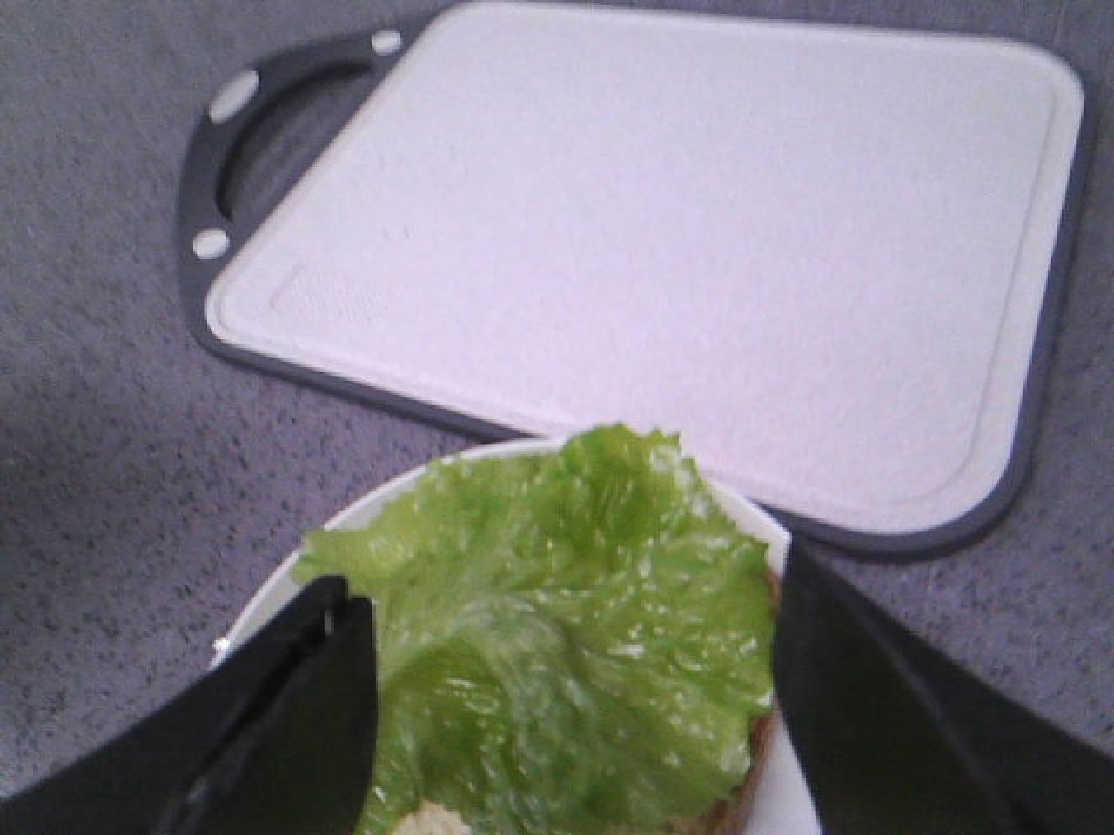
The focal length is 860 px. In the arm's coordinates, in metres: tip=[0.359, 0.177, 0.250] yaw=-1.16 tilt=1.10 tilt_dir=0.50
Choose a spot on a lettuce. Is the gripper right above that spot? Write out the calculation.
Lettuce: at (557, 653)
Spot straight below the gripper: (649, 826)
Gap right in the image ≈ -0.016 m
Gap up in the image ≈ 0.035 m
Image right, in the arm's axes = (cos(yaw), sin(yaw)) = (cos(-1.16), sin(-1.16)) = (0.399, -0.917)
Image up, in the arm's axes = (-sin(yaw), cos(yaw)) = (0.917, 0.399)
Move = gap right × image right + gap up × image up = -0.016 × (0.399, -0.917) + 0.035 × (0.917, 0.399) = (0.026, 0.029) m
Target = tip + move = (0.359, 0.177) + (0.026, 0.029) = (0.385, 0.206) m
Distance to move = √(0.026² + 0.029²) = 0.039 m
Lined up (within 0.02 m)? 0.039 ≥ 0.02, so no
